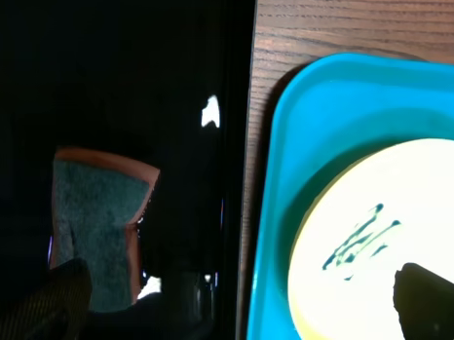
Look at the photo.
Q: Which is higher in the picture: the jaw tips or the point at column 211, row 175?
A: the point at column 211, row 175
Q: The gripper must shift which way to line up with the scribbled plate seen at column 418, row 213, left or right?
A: right
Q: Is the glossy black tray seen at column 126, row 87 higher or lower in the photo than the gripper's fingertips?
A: higher
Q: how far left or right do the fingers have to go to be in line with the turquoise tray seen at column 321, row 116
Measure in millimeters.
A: right: 53 mm
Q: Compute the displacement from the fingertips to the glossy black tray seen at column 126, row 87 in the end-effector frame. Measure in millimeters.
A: left: 69 mm; up: 32 mm; forward: 117 mm
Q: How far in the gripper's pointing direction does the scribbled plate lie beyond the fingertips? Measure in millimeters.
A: approximately 127 mm
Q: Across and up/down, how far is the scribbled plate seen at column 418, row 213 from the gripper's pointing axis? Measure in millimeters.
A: right: 133 mm; down: 65 mm
